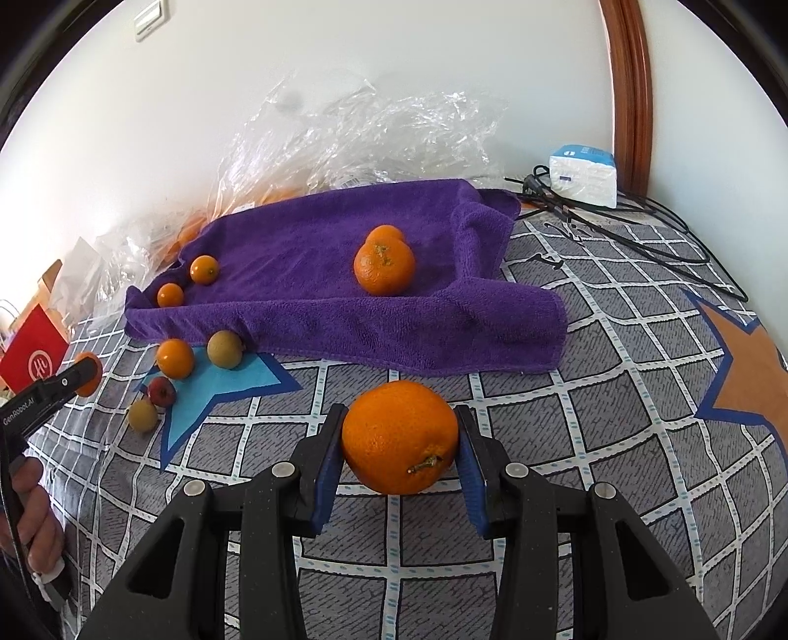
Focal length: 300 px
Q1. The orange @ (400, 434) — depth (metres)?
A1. 0.088 m from the camera.

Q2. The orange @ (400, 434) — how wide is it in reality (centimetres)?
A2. Around 3.8 cm, I'd say.

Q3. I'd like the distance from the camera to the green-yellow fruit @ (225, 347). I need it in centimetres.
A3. It's about 17.8 cm away.

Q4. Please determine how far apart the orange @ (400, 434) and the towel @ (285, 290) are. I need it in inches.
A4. Approximately 7.5 in.

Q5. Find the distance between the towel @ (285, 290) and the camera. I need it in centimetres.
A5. The towel @ (285, 290) sits about 23.9 cm away.

